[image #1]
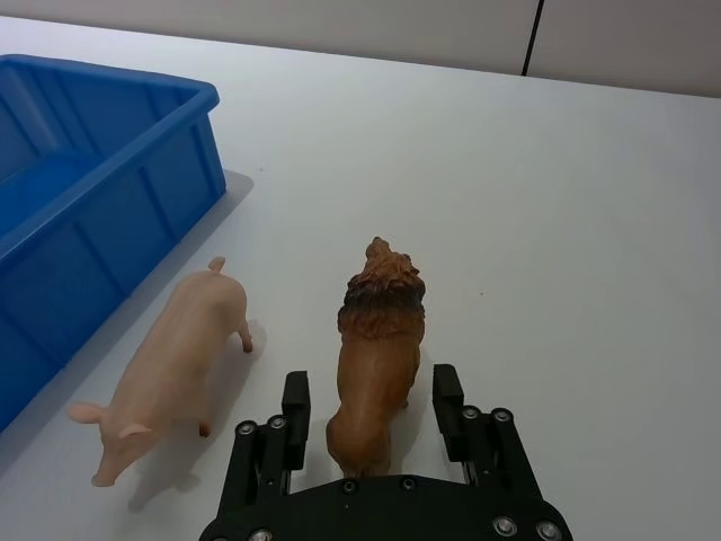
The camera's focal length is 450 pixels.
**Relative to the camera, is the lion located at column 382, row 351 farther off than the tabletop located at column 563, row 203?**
No

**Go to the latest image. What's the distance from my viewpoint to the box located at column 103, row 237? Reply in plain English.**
The box located at column 103, row 237 appears at a camera distance of 21.5 cm.

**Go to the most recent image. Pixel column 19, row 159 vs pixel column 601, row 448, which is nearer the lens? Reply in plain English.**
From the camera's viewpoint, the closer of pixel column 19, row 159 and pixel column 601, row 448 is pixel column 601, row 448.

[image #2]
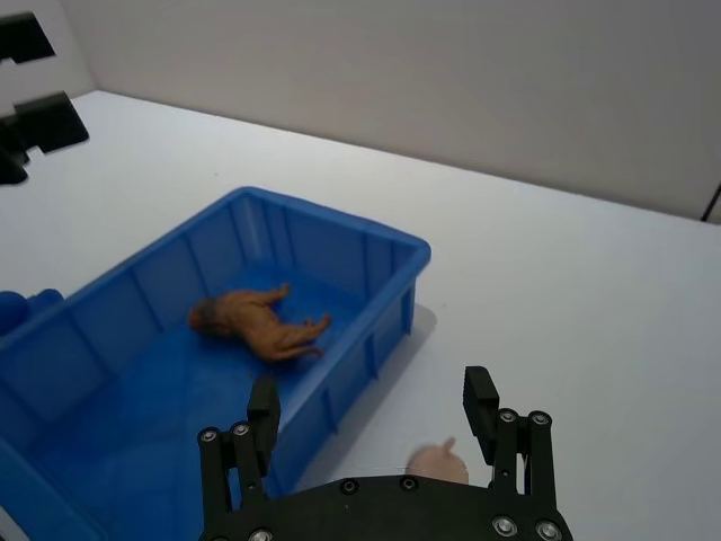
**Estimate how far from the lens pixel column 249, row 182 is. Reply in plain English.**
The depth of pixel column 249, row 182 is 52.0 cm.

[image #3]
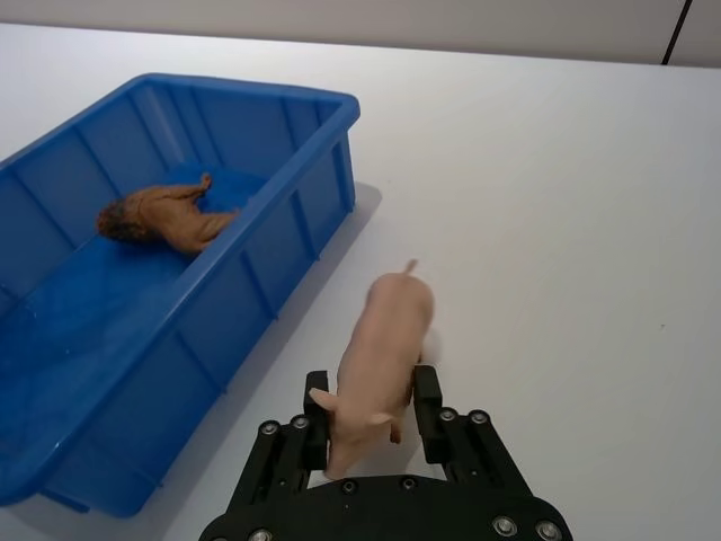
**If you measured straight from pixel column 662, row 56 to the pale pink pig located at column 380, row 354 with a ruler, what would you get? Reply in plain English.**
A straight line from pixel column 662, row 56 to the pale pink pig located at column 380, row 354 would be 39.2 cm long.

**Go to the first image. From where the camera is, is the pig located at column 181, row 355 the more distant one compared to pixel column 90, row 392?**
No

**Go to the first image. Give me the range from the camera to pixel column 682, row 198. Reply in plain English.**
The depth of pixel column 682, row 198 is 28.4 cm.

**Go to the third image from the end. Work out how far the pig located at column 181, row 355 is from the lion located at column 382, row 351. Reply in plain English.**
The pig located at column 181, row 355 and the lion located at column 382, row 351 sit about 7.7 cm from each other.

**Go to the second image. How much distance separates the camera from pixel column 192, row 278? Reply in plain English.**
The distance between the camera and pixel column 192, row 278 comes out to 34.3 cm.

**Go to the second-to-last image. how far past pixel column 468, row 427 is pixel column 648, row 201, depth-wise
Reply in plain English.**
The front-to-back separation from pixel column 468, row 427 back to pixel column 648, row 201 is 16.3 cm.

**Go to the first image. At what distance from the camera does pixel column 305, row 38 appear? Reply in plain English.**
The camera is separated from pixel column 305, row 38 by 47.7 cm.

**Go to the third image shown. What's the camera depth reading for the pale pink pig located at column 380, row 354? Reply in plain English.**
Looking through the camera, the pale pink pig located at column 380, row 354 is about 16.9 cm away.

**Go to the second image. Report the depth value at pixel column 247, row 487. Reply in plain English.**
The camera sees pixel column 247, row 487 at a depth of 12.7 cm.

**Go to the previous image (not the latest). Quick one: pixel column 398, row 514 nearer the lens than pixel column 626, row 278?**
Yes

